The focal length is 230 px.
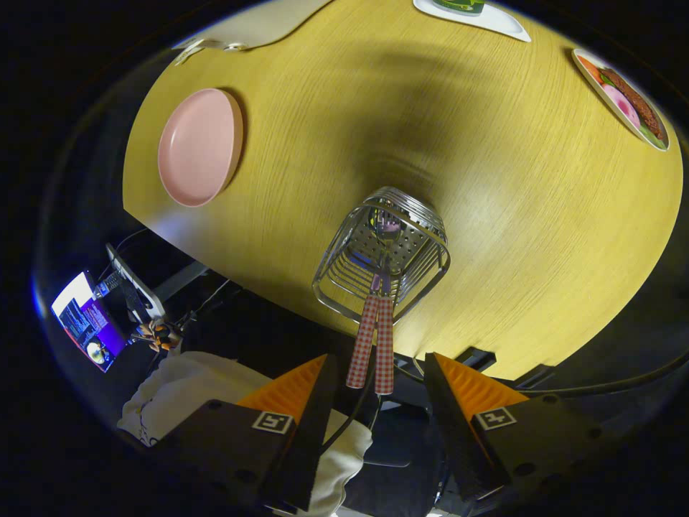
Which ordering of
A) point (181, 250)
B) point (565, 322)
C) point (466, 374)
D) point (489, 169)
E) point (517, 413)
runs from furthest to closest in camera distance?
point (181, 250) > point (565, 322) > point (489, 169) > point (466, 374) > point (517, 413)

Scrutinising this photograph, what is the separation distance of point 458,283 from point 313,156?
22.9cm

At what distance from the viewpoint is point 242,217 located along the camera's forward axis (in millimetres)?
304

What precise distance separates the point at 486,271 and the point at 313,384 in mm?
218

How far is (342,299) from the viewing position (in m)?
0.32

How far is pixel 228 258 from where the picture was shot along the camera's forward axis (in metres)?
0.36

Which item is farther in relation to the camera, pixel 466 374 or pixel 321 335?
pixel 321 335

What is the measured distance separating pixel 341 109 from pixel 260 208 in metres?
0.17

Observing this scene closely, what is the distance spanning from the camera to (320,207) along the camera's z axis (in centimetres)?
25.7

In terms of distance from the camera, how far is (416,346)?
0.32 m

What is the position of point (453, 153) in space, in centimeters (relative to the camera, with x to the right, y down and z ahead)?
(9.5, -11.3, 17.9)

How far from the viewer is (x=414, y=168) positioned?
0.659 ft

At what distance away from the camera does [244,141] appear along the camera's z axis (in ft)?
0.81

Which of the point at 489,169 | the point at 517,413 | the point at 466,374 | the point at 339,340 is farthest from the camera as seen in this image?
the point at 339,340

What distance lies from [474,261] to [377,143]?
17.1 cm

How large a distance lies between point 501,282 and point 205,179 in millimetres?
422

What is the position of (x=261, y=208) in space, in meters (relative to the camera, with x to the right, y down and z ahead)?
(-0.108, -0.073, 0.285)

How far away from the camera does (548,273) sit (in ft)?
0.63

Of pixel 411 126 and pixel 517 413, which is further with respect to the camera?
pixel 411 126

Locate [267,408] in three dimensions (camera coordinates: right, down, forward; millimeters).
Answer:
(-36, 71, 76)

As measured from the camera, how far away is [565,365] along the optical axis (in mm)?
241

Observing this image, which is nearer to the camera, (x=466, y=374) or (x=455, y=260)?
(x=466, y=374)

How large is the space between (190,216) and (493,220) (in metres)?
0.45
